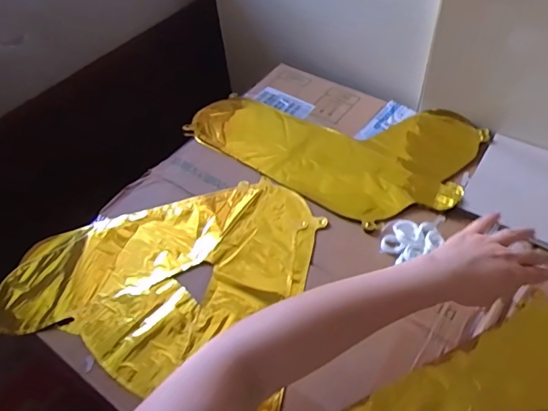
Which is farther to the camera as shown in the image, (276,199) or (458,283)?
(276,199)

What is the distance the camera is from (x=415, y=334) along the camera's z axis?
19.90 inches

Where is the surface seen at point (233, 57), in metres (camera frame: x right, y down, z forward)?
(-0.090, -0.329, 1.041)

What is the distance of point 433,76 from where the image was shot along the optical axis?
68.2 centimetres

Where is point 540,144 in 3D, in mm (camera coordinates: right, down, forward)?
(381, -87, 671)

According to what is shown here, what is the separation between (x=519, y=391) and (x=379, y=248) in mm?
204

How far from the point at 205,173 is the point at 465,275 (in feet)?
1.284

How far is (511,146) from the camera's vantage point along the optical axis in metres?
0.667

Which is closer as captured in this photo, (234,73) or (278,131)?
(278,131)

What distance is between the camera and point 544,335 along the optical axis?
0.492 metres

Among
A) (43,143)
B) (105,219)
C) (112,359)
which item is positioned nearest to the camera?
(112,359)

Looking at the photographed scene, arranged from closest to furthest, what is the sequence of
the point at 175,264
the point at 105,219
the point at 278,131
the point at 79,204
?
the point at 175,264, the point at 105,219, the point at 278,131, the point at 79,204

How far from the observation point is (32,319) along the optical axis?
565 millimetres

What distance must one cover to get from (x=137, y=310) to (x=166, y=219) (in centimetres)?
12.9

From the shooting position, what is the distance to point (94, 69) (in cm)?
95.9

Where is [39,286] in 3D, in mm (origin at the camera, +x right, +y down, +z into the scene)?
(-299, 103, 598)

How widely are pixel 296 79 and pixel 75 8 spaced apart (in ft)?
1.407

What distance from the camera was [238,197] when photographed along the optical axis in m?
0.644

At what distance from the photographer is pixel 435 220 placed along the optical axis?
59.1 centimetres

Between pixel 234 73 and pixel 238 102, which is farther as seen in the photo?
pixel 234 73

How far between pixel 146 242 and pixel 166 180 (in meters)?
0.120

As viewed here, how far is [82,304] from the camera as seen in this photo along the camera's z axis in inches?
22.20

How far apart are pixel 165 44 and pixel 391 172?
62.0cm
